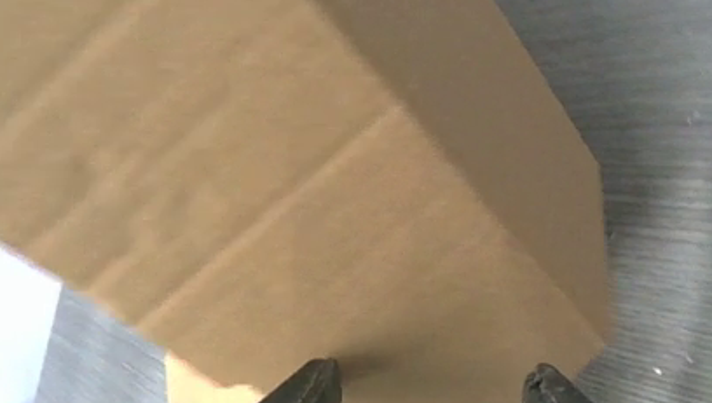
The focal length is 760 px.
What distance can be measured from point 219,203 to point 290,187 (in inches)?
0.49

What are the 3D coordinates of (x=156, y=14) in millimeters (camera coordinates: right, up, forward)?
(-29, 27, 119)

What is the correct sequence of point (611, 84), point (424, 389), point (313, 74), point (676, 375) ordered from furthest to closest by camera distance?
point (611, 84)
point (676, 375)
point (424, 389)
point (313, 74)

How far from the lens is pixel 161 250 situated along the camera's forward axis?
13.6 centimetres

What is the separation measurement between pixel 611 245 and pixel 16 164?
19.7cm

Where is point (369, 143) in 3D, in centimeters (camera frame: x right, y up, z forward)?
(0.3, 1.0, 13.2)

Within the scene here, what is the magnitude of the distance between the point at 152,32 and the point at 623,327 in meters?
0.188

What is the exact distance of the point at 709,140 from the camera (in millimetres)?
239

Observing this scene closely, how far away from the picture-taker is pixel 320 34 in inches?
4.88

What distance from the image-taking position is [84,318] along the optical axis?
684 millimetres

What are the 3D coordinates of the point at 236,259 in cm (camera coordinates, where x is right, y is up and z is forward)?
(-2.1, -1.1, 13.9)

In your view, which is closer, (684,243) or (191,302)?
(191,302)

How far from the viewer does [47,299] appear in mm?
841

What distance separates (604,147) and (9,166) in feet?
0.681

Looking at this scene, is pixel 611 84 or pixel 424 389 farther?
pixel 611 84

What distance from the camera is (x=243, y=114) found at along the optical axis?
128mm

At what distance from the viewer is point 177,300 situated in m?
0.141

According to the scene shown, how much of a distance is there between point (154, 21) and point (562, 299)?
0.095 metres

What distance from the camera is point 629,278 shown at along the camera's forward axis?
0.821ft

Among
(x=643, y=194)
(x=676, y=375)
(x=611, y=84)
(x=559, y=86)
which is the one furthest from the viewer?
(x=559, y=86)

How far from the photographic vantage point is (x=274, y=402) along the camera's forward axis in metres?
0.116

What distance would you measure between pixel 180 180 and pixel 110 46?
0.023 m
